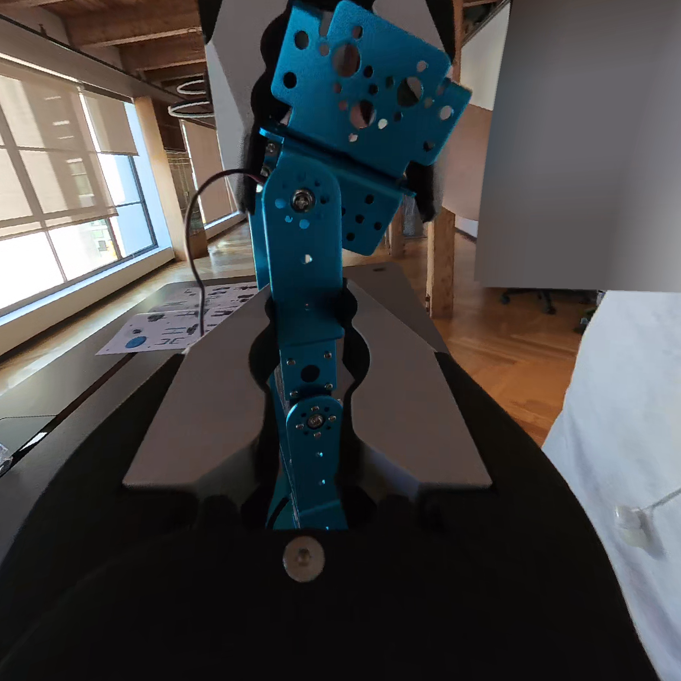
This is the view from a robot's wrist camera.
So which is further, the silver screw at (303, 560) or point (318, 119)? point (318, 119)
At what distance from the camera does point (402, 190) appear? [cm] approximately 11.8 centimetres
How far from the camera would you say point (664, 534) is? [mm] approximately 209 millimetres
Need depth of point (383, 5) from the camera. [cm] approximately 13.1 centimetres
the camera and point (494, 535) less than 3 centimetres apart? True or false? false
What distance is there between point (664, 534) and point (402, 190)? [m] approximately 0.233 metres
